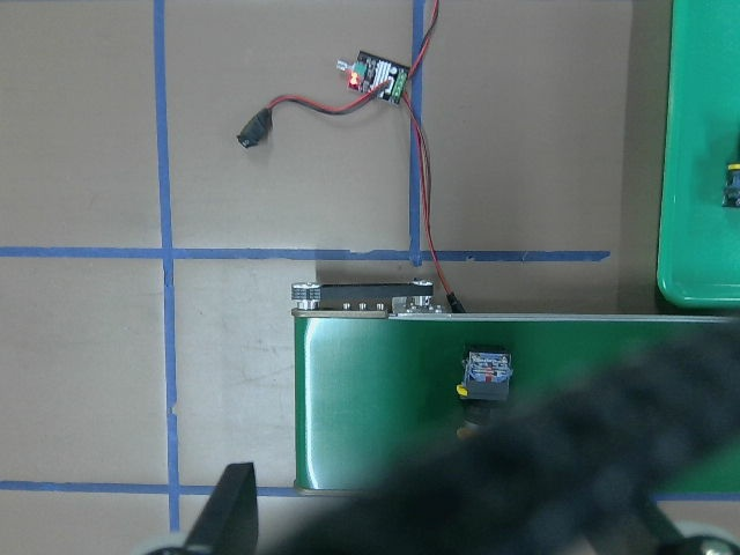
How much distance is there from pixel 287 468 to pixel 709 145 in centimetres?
51.2

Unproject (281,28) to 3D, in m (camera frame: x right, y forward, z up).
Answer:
(-0.085, 0.499, 0.234)

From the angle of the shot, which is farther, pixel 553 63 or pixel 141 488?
pixel 141 488

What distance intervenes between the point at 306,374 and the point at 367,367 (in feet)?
0.171

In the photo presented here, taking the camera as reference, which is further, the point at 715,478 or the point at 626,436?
the point at 715,478

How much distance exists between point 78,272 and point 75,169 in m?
0.100

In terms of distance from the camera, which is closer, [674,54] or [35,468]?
[674,54]

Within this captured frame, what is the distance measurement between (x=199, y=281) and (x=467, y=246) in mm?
263

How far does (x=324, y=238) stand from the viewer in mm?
517

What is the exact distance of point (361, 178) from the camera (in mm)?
511

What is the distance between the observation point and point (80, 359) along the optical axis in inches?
21.02

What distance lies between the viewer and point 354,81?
1.628 ft

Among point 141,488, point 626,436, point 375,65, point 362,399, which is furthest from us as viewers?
point 141,488

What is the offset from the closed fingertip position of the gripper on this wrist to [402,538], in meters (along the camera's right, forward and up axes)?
(-0.003, 0.003, -0.021)

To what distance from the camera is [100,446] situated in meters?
0.542

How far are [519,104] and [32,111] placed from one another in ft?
1.521

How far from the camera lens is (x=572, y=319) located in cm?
45.3

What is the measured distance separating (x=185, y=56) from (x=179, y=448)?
382mm

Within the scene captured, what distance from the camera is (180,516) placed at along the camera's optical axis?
0.547 m

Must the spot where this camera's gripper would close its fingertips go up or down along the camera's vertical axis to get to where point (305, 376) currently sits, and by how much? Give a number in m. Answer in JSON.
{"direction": "down", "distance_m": 0.026}

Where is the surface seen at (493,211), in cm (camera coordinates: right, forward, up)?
(11.4, 51.2, 6.6)

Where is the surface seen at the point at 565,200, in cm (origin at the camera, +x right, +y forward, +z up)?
(18.3, 51.0, 7.5)

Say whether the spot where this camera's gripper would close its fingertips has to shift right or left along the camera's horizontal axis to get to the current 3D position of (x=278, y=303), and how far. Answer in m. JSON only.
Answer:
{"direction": "left", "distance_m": 0.105}

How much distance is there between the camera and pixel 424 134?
506 millimetres

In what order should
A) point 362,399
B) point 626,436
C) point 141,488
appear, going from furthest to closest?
1. point 141,488
2. point 362,399
3. point 626,436

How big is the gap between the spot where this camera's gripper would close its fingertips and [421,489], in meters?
0.021

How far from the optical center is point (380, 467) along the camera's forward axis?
0.464 metres
